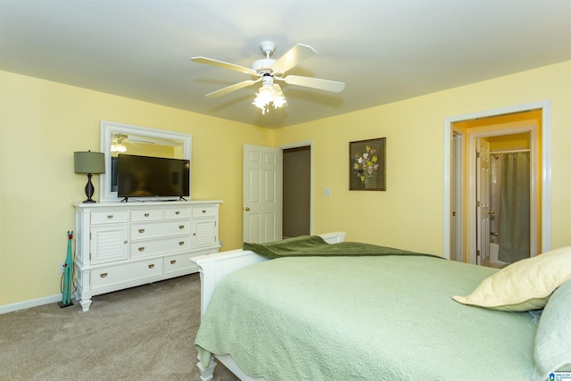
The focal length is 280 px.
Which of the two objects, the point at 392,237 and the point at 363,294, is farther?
the point at 392,237

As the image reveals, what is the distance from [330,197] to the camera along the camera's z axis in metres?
4.20

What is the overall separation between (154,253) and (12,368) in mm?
1478

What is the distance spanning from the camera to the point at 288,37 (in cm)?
201

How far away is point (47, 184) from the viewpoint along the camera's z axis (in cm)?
290

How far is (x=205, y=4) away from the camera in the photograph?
1.67 metres

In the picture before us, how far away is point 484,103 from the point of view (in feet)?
9.22

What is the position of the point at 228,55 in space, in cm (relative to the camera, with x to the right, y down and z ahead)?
(-47, -112, 229)

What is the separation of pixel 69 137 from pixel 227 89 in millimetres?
2102

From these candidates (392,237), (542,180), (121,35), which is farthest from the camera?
(392,237)

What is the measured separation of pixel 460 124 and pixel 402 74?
1696 millimetres

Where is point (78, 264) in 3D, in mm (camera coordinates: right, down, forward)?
(-2164, 776, 2896)

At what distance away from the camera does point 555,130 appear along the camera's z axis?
245 centimetres

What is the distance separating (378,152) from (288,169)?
3317 millimetres

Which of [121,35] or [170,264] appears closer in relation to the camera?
[121,35]

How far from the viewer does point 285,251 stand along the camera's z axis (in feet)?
6.98

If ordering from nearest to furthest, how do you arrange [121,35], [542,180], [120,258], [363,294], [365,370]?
[365,370], [363,294], [121,35], [542,180], [120,258]

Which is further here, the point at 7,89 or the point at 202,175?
the point at 202,175

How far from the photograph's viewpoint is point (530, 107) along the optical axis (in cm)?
255

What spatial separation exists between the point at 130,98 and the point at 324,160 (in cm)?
274

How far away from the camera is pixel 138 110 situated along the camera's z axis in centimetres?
350

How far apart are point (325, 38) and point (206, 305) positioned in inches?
79.7

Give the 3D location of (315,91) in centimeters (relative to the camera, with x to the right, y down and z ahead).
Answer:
(34, -112, 312)
